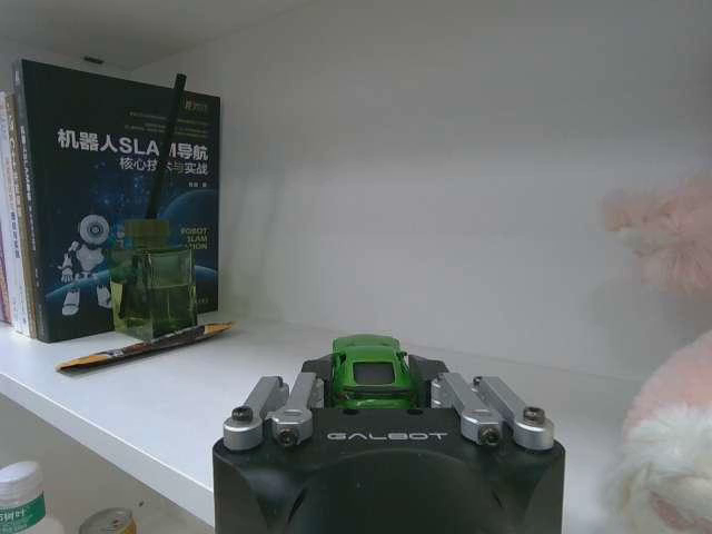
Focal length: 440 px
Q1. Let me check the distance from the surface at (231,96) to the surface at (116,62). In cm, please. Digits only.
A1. 20.8

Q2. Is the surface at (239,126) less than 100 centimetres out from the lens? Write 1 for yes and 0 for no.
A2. 1

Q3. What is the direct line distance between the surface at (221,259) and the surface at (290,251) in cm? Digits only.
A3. 11.7

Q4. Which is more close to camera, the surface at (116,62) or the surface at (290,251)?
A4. surface at (290,251)

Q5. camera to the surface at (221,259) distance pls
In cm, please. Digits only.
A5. 53.3

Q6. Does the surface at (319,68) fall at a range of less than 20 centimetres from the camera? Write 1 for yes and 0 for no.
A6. 0

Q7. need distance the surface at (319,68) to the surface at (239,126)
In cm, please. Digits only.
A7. 12.6

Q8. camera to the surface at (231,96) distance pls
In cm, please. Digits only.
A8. 49.2

